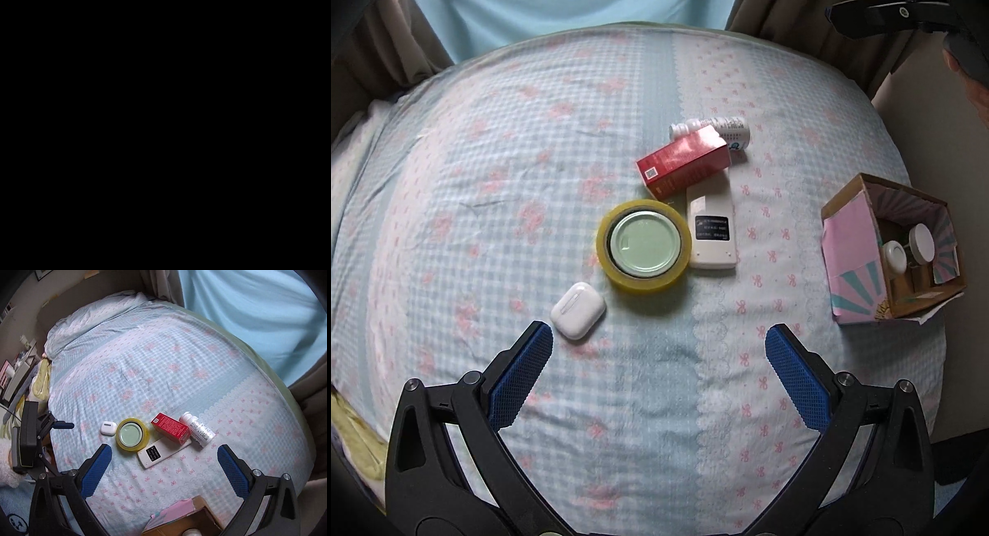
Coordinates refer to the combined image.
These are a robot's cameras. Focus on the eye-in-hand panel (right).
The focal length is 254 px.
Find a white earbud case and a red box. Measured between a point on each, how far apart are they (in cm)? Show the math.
White earbud case: pixel (577, 310), depth ≈ 24.4 cm
Red box: pixel (685, 163), depth ≈ 26.3 cm
Gap across the image ≈ 19.1 cm
Depth gap = 26.3 - 24.4 = 1.9 cm
Total distance = √(gap across the image² + depth gap²) = √(19.1² + 1.9²) = 19.2 cm
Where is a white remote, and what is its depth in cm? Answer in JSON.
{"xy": [712, 230], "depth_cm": 28.0}
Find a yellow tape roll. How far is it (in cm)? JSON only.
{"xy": [643, 246], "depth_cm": 24.7}
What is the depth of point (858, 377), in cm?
23.3
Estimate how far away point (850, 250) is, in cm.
24.2
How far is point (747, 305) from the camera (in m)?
0.270
